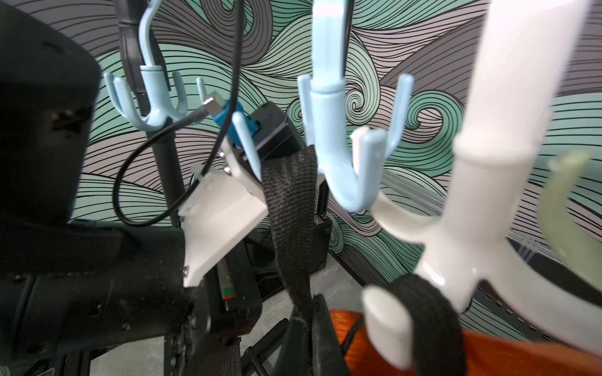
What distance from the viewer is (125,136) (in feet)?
1.396

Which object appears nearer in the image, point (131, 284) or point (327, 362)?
point (327, 362)

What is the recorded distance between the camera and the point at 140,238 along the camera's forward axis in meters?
0.109

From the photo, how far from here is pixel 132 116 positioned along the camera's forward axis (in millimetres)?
168

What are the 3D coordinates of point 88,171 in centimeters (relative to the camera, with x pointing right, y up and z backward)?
(-42.7, 2.5, -41.2)

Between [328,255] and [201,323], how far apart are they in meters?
0.786

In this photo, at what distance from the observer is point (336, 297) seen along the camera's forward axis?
0.705 m

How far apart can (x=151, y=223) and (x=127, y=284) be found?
0.031 meters

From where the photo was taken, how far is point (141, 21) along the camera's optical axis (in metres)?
0.165

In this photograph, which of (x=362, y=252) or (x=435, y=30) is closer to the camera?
(x=435, y=30)

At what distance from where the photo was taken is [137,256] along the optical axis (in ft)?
0.343

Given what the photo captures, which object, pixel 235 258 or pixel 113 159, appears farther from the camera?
pixel 113 159

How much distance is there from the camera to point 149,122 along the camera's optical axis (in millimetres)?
182

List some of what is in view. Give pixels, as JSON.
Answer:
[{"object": "blue hook", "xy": [339, 182]}, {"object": "black strap", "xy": [290, 209]}]

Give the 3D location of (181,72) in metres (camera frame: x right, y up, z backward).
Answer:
(-0.264, 0.223, -0.445)

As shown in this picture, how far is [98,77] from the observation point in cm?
7.4

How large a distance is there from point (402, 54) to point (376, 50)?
78 millimetres

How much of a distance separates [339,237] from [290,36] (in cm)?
63.6
